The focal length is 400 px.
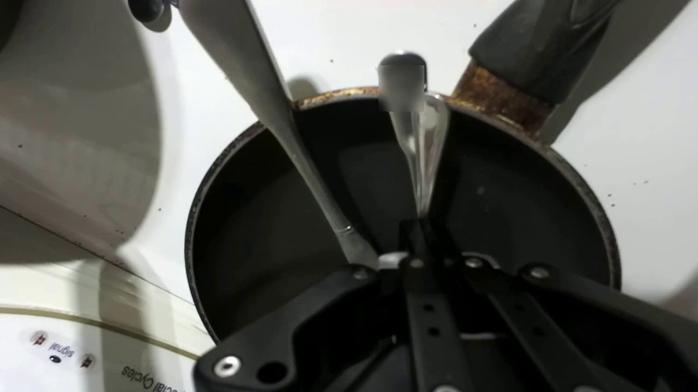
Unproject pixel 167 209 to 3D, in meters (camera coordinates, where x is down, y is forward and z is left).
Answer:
(0.007, 0.236, 0.108)

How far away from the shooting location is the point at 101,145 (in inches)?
8.81

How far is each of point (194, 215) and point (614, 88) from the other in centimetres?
19.6

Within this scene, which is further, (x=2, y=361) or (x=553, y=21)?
(x=2, y=361)

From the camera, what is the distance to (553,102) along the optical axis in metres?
0.147

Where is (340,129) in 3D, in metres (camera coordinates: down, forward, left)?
(-0.031, 0.177, 0.005)

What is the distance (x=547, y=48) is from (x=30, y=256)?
0.963ft

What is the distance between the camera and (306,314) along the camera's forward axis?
0.101 m

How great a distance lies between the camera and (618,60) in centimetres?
16.7

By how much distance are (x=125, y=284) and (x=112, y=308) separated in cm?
1.7

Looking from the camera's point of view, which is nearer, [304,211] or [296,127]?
[296,127]

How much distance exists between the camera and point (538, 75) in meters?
0.139

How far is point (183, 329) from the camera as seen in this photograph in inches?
9.89

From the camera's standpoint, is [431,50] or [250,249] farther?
[250,249]

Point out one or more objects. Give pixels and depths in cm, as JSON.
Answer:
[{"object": "unheld spoon", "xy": [262, 97], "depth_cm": 14.7}, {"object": "pan", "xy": [262, 228], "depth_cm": 21.9}, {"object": "shiny strip", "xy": [434, 131], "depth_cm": 15.2}, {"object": "white appliance", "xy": [338, 38], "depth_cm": 18.1}]

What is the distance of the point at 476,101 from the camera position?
0.500 feet

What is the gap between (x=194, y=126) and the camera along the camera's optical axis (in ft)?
0.690

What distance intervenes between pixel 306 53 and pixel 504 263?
14.5cm
